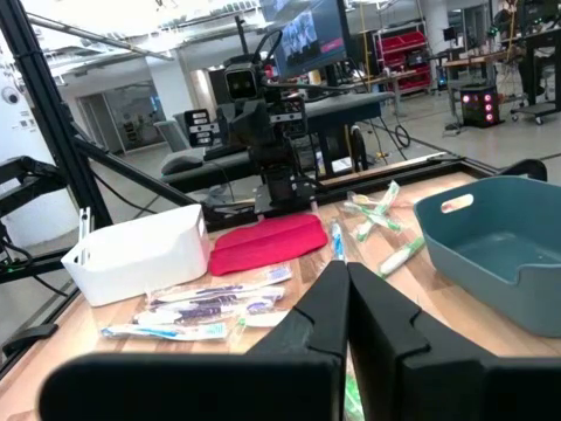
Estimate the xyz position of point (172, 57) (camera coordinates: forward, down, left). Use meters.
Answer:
(5.040, -1.980, 1.391)

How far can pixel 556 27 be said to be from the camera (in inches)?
150.71

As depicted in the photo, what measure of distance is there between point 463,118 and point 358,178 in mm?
4655

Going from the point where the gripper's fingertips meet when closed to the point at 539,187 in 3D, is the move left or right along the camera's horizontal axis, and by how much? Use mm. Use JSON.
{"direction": "right", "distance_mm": 276}

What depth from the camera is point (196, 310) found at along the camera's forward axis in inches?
19.30

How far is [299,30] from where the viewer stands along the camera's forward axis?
1196 mm

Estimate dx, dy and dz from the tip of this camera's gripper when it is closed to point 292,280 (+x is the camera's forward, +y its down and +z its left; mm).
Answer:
(401, 74, 2)

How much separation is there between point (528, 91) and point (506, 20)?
86.1 centimetres

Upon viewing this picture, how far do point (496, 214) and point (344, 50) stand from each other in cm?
64.9

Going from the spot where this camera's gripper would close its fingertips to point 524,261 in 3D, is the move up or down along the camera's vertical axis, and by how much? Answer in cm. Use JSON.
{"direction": "down", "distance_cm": 3.9}

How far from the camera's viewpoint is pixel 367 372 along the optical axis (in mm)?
77

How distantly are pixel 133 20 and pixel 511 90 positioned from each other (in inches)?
193.52

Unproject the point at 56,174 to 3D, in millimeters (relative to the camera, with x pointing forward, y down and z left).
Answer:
(775, -70, 436)

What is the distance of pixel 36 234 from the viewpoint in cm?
410.4

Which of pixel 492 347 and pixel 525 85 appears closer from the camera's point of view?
pixel 492 347

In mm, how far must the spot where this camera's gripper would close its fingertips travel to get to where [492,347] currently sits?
276

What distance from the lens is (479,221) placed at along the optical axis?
461 millimetres

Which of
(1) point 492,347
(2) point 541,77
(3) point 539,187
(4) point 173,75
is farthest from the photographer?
(4) point 173,75

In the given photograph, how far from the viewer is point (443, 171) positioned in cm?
75.2

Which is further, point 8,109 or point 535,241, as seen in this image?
point 8,109

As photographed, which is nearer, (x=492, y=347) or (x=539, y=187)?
(x=492, y=347)

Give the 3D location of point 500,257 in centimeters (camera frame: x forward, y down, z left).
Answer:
(42.6, 5.6, -26.0)

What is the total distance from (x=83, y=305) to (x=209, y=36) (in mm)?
5053

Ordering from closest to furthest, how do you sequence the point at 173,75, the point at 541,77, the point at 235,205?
the point at 235,205, the point at 541,77, the point at 173,75

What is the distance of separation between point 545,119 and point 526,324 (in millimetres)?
4836

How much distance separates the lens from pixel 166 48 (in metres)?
4.96

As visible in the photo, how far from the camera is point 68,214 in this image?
4.27 m
